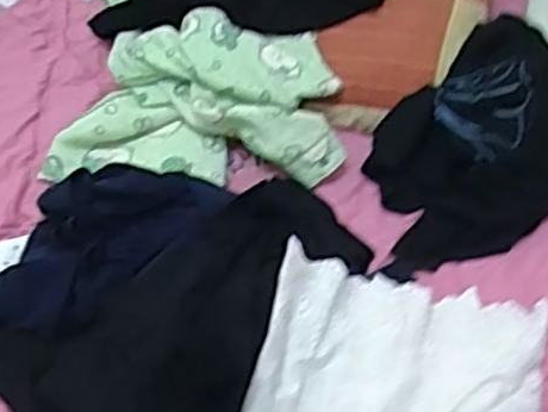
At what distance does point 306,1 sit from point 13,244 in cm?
44.1

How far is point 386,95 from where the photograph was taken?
0.974 metres

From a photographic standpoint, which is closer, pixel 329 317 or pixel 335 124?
pixel 329 317

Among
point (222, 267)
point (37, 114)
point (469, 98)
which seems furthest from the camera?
point (37, 114)

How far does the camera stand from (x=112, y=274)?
79.9 cm

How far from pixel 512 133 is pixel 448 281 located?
7.37 inches

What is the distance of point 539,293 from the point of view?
2.839 feet

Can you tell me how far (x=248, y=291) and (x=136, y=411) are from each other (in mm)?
148

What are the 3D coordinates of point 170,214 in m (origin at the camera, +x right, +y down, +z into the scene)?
(-0.104, 0.009, 0.813)

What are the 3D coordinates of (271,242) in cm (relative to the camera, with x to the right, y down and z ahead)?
(-0.3, 3.6, 79.5)

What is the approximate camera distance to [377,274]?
851 mm

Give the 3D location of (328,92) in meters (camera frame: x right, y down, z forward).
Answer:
(0.064, -0.135, 0.954)

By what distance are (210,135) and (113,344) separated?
0.323 m

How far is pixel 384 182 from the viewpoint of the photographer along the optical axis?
91.5 cm

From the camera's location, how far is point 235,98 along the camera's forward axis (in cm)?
94.9

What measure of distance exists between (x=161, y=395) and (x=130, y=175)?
237mm

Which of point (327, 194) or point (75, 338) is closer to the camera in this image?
point (75, 338)

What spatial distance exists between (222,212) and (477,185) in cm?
29.4

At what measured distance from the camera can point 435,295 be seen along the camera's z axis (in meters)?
0.854

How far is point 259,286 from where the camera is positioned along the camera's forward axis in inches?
30.00

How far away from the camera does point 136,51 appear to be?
98.6 centimetres

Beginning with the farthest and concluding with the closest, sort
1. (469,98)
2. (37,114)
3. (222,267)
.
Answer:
(37,114), (469,98), (222,267)
